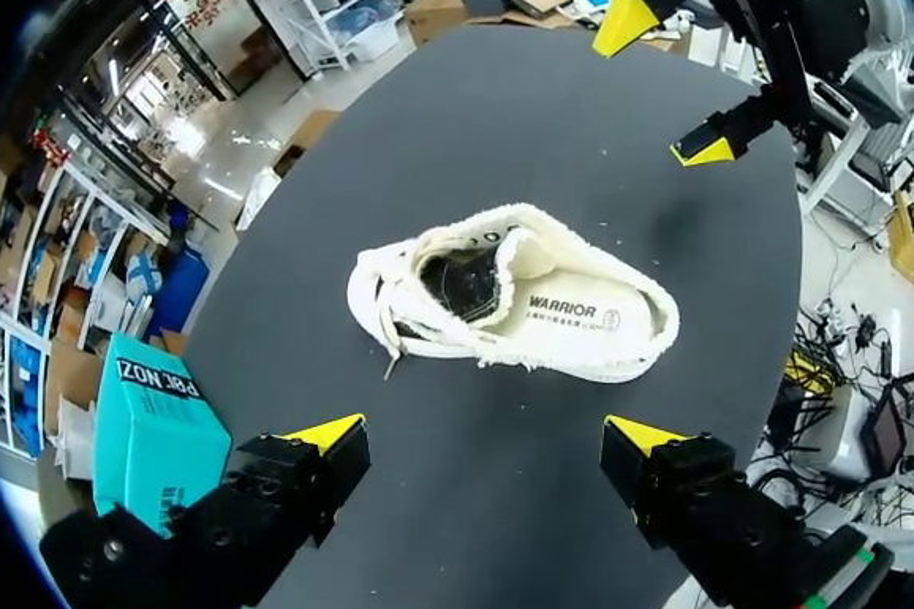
<question>Does the shoe stay within the width that fits between gripper fingers opened to 14 cm?</question>
<answer>Yes.</answer>
<question>For the insole near (566, 310) to reach the location of the shoe near (503, 287), what distances along the camera's left/right, up/down and forward/back are needed? [cm]</question>
<answer>Left 5.1 cm / up 1.4 cm / back 7.3 cm.</answer>
